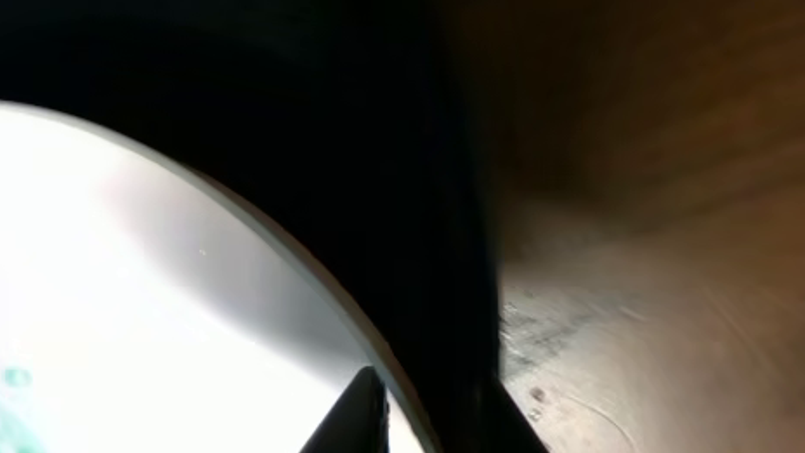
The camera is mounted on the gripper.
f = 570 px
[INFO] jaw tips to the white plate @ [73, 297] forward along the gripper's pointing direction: 4.5 centimeters
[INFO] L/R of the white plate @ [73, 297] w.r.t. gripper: left
